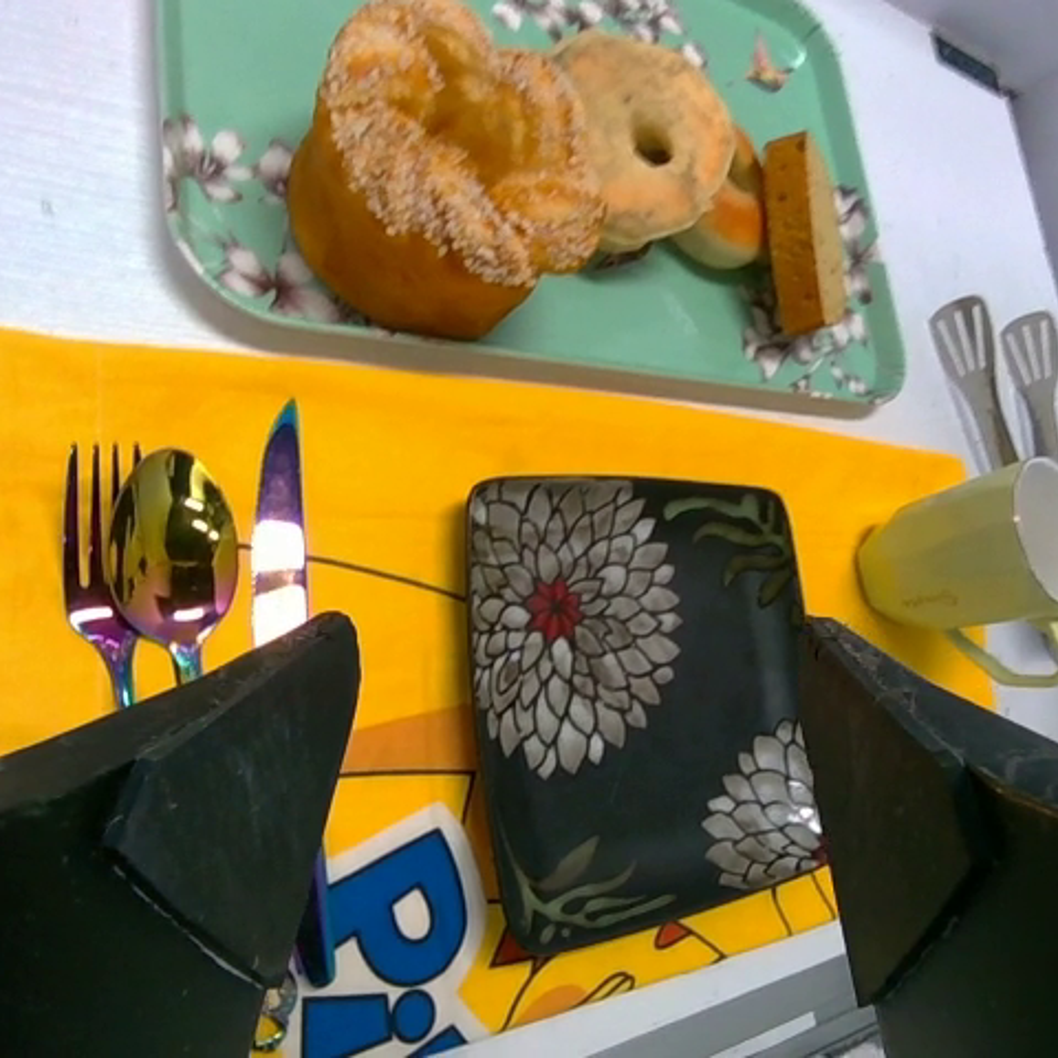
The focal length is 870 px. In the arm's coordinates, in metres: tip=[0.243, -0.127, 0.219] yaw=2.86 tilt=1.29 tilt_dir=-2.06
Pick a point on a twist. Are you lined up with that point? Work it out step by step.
Twist: at (435, 177)
Spot straight below the gripper: (258, 736)
Gap right in the image ≈ 0.015 m
Gap up in the image ≈ 0.195 m
Image right, in the arm's axes = (cos(yaw), sin(yaw)) = (cos(2.86), sin(2.86)) = (-0.961, 0.278)
Image up, in the arm's axes = (-sin(yaw), cos(yaw)) = (-0.278, -0.961)
Move = gap right × image right + gap up × image up = 0.015 × (-0.961, 0.278) + 0.195 × (-0.278, -0.961) = (-0.069, -0.183) m
New position = tip + move = (0.243, -0.127) + (-0.069, -0.183) = (0.174, -0.310) m
Length of the move = √((-0.069)² + (-0.183)²) = 0.196 m
Lined up (within 0.02 m)? 0.196 ≥ 0.02, so no
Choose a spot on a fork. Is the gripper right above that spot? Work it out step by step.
Fork: at (89, 574)
Spot straight below the gripper: (258, 736)
Gap right in the image ≈ -0.061 m
Gap up in the image ≈ 0.049 m
Image right, in the arm's axes = (cos(yaw), sin(yaw)) = (cos(2.86), sin(2.86)) = (-0.961, 0.278)
Image up, in the arm's axes = (-sin(yaw), cos(yaw)) = (-0.278, -0.961)
Move = gap right × image right + gap up × image up = -0.061 × (-0.961, 0.278) + 0.049 × (-0.278, -0.961) = (0.045, -0.064) m
New position = tip + move = (0.243, -0.127) + (0.045, -0.064) = (0.288, -0.191) m
Length of the move = √(0.045² + (-0.064)²) = 0.078 m
Lined up (within 0.02 m)? 0.078 ≥ 0.02, so no
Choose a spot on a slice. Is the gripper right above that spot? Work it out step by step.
Slice: at (803, 221)
Spot straight below the gripper: (258, 736)
Gap right in the image ≈ 0.232 m
Gap up in the image ≈ 0.287 m
Image right, in the arm's axes = (cos(yaw), sin(yaw)) = (cos(2.86), sin(2.86)) = (-0.961, 0.278)
Image up, in the arm's axes = (-sin(yaw), cos(yaw)) = (-0.278, -0.961)
Move = gap right × image right + gap up × image up = 0.232 × (-0.961, 0.278) + 0.287 × (-0.278, -0.961) = (-0.303, -0.211) m
New position = tip + move = (0.243, -0.127) + (-0.303, -0.211) = (-0.060, -0.338) m
Length of the move = √((-0.303)² + (-0.211)²) = 0.369 m
Lined up (within 0.02 m)? 0.369 ≥ 0.02, so no
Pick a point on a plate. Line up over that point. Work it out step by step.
Plate: at (622, 662)
Spot straight below the gripper: (258, 736)
Gap right in the image ≈ 0.156 m
Gap up in the image ≈ 0.044 m
Image right, in the arm's axes = (cos(yaw), sin(yaw)) = (cos(2.86), sin(2.86)) = (-0.961, 0.278)
Image up, in the arm's axes = (-sin(yaw), cos(yaw)) = (-0.278, -0.961)
Move = gap right × image right + gap up × image up = 0.156 × (-0.961, 0.278) + 0.044 × (-0.278, -0.961) = (-0.162, 0.001) m
New position = tip + move = (0.243, -0.127) + (-0.162, 0.001) = (0.081, -0.126) m
Length of the move = √((-0.162)² + 0.001²) = 0.162 m
Lined up before the move (within 0.02 m)? 0.162 ≥ 0.02, so no
